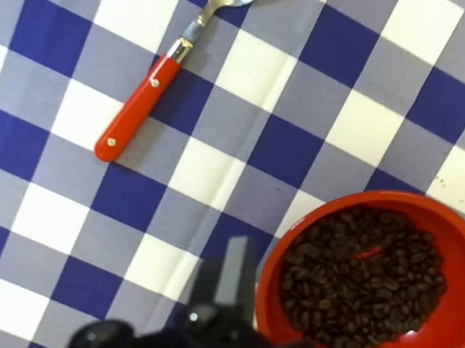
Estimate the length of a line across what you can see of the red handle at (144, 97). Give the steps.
True size ≈ 8.8 cm
Edge pixels: (100, 159), (173, 59)
Size in the image = √((173 - 100)² + (159 - 59)²) = 124 px
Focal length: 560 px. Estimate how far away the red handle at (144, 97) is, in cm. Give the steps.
Depth = focal length · true size / size in the image = 560 · 8.8 / 124 = 39.7 cm
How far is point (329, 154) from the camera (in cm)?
40.3
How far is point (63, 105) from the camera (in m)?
0.380
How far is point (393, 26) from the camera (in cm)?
37.6
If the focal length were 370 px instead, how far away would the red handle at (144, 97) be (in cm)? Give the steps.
Depth = focal length · true size / size in the image = 370 · 8.8 / 124 = 26.3 cm
